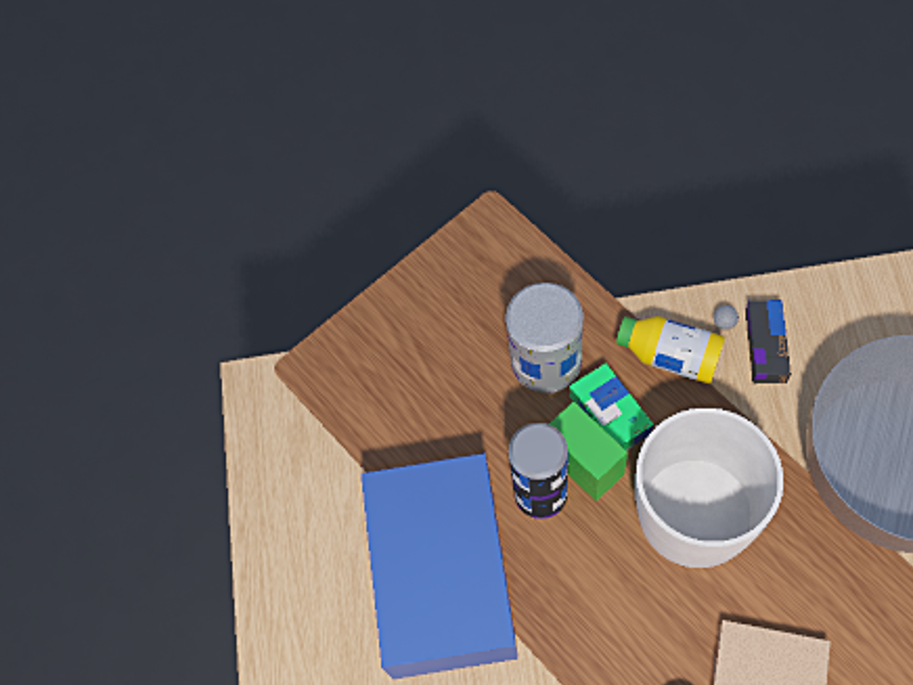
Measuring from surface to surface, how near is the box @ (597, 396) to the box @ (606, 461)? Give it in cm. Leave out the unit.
0.7
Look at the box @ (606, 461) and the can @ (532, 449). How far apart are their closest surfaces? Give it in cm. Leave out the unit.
0.7
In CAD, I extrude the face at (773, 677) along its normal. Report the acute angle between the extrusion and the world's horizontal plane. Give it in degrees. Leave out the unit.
90
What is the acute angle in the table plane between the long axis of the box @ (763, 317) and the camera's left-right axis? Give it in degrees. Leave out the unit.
89
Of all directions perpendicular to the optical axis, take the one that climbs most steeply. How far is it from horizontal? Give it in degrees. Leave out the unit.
26
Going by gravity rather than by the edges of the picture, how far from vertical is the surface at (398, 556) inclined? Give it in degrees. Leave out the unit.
90
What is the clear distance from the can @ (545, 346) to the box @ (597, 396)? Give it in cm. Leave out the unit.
0.9
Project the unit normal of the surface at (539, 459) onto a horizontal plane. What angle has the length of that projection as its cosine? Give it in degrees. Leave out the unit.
90
